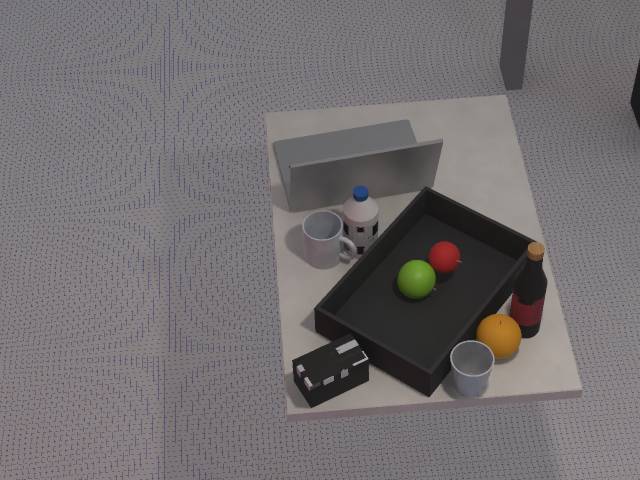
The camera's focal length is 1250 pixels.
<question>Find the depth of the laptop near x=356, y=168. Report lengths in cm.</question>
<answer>About 248 cm</answer>
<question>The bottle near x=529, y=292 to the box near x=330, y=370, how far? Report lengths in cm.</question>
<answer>About 39 cm</answer>
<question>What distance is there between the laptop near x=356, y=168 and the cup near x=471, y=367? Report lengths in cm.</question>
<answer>About 46 cm</answer>
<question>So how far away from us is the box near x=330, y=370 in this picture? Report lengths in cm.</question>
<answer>About 225 cm</answer>
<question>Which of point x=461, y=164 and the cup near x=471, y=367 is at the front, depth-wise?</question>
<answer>The cup near x=471, y=367</answer>
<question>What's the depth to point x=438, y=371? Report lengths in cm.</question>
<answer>About 227 cm</answer>
